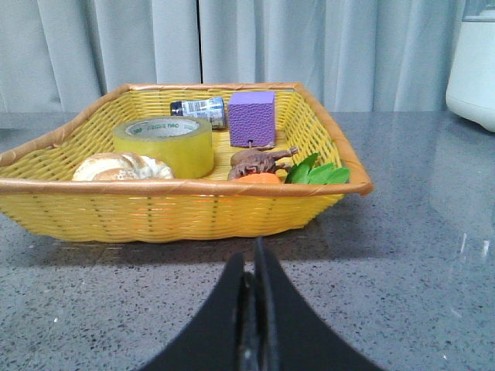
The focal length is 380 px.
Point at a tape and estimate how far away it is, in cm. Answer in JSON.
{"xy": [178, 141], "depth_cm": 39.2}
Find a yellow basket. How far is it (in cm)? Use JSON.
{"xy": [210, 208], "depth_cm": 26.8}
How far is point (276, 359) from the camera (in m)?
0.063
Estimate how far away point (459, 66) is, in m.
0.619
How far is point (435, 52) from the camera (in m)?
0.707
